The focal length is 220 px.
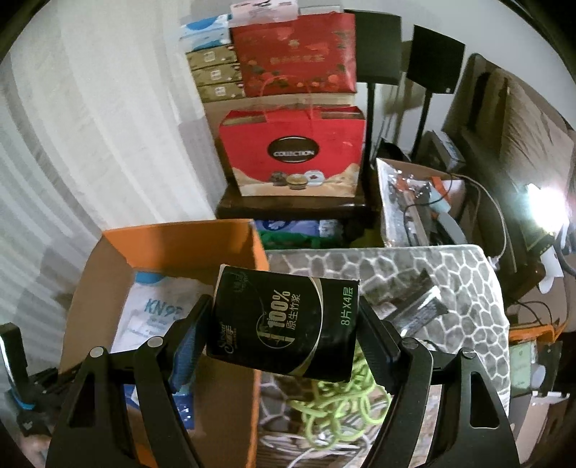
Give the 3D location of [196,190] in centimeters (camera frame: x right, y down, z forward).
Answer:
(-19.2, -10.3, 45.6)

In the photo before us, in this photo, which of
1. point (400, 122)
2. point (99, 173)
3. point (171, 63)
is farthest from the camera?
point (400, 122)

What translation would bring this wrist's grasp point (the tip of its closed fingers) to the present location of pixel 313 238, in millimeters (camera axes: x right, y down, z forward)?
(95, -32, 561)

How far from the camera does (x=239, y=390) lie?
7.82 inches

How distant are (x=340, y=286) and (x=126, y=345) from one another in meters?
0.307

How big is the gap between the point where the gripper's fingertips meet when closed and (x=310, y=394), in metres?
0.150

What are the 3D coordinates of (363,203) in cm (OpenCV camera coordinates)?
(22.7, -9.5, 58.7)

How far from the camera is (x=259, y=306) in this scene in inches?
3.86

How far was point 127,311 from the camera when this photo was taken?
0.259m

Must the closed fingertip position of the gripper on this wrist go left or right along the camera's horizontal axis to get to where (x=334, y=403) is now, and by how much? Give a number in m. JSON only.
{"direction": "right", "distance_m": 0.042}

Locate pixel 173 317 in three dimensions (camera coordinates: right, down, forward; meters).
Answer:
(-0.143, 0.104, 0.250)

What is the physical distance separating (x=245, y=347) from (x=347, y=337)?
0.047 metres

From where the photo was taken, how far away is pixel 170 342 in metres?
0.069

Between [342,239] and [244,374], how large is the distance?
58.2cm

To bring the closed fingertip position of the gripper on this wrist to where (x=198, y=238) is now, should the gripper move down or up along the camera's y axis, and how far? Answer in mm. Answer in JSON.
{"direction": "up", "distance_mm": 35}

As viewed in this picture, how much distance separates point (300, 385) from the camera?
201 millimetres

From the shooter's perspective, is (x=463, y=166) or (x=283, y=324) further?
(x=463, y=166)

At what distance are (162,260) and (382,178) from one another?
1.819 ft

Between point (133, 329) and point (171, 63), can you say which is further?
point (171, 63)

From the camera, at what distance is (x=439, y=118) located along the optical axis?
2.296 feet

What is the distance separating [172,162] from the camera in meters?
0.377

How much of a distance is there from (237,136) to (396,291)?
44.2 centimetres

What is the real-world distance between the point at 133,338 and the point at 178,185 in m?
0.307

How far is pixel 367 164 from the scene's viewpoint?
0.778 metres

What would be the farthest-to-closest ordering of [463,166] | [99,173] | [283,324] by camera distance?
[463,166] → [99,173] → [283,324]

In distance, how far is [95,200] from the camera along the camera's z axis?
0.758 feet
